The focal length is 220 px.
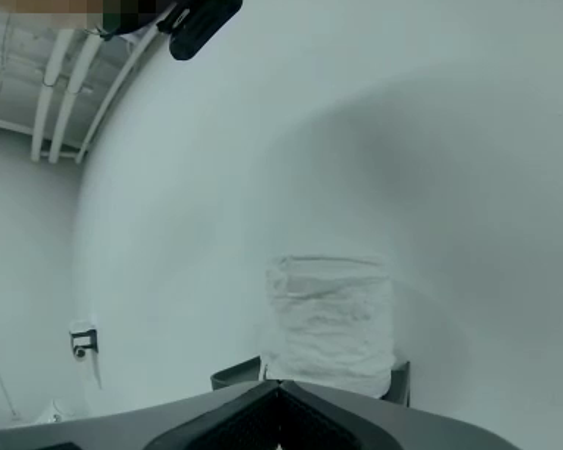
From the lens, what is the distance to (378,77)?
245 mm

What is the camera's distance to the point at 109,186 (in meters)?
0.827

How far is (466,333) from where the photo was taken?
138 mm

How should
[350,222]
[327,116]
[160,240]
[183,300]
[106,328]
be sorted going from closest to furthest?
[350,222], [327,116], [183,300], [160,240], [106,328]

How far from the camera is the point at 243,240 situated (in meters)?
0.303

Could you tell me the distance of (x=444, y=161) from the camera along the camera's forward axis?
185 mm

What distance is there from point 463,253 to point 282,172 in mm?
222

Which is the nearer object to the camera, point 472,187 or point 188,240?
point 472,187

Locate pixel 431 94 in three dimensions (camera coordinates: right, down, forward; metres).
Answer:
(0.158, -0.148, 0.204)

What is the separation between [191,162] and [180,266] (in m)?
0.207

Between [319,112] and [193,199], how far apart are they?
25.8 cm

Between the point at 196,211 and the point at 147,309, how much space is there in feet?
0.852

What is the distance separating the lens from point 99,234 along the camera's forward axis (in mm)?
805

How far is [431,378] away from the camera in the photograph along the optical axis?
5.59 inches

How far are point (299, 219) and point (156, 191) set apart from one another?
1.339 ft

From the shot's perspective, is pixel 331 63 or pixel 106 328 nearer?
pixel 331 63

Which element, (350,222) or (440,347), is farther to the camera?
(350,222)

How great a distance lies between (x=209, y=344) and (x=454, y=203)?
359 mm

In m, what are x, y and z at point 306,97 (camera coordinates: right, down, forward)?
(0.034, -0.180, 0.300)

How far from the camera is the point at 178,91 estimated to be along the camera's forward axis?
588 mm

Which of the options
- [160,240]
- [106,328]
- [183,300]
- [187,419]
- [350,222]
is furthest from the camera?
[106,328]

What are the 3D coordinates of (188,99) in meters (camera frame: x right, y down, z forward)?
(-0.233, -0.328, 0.528)

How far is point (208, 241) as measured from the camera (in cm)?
34.5
